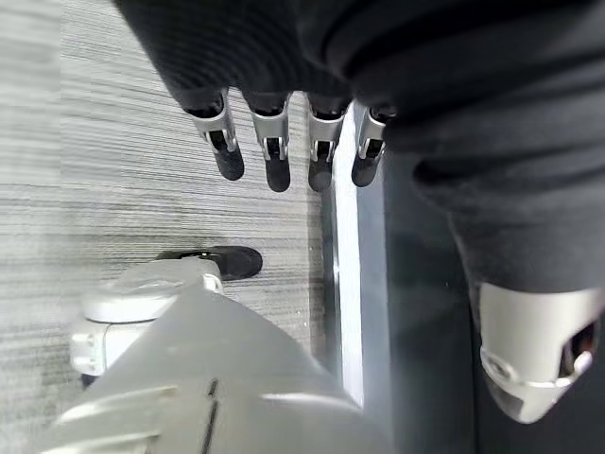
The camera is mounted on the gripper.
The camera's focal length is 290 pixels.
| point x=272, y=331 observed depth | 14.6 cm |
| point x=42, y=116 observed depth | 45.2 cm |
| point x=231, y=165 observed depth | 16.1 cm |
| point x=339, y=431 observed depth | 7.8 cm |
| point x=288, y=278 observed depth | 61.2 cm |
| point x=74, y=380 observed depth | 46.4 cm |
